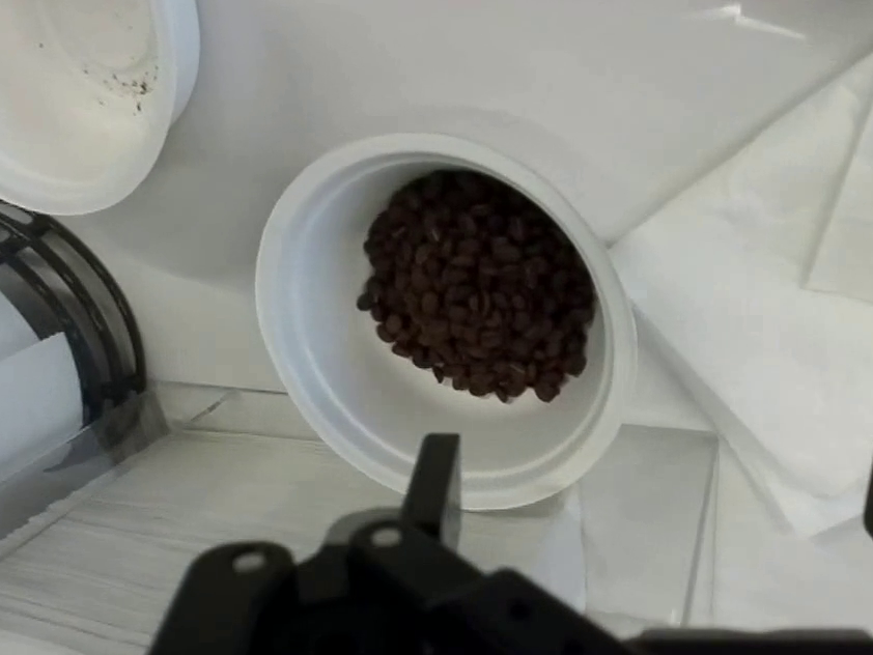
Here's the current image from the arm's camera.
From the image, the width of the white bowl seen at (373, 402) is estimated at 154 mm.
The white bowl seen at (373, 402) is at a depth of 342 mm.
